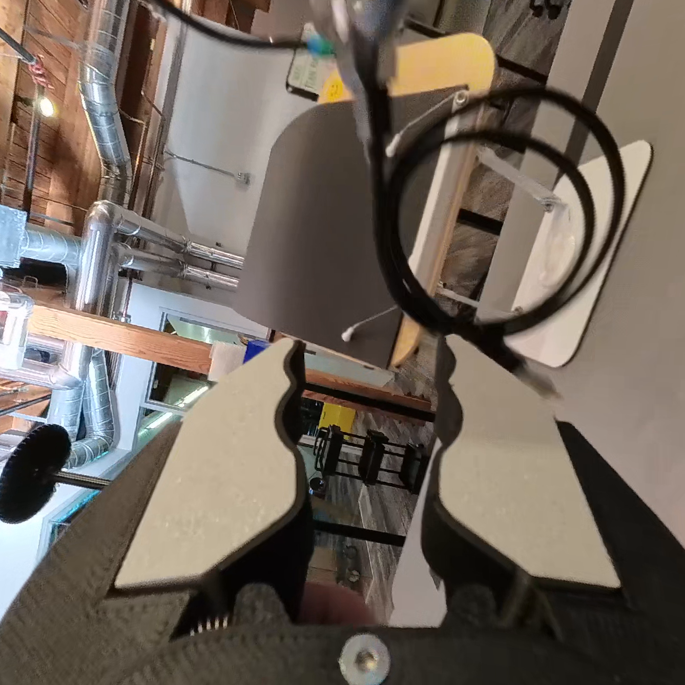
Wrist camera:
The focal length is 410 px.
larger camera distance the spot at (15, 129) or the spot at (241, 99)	the spot at (241, 99)
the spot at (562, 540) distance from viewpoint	6 centimetres
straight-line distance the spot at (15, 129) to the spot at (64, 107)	64 centimetres
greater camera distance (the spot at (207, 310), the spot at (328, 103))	the spot at (207, 310)
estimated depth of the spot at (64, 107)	388 centimetres
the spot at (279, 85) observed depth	459 centimetres
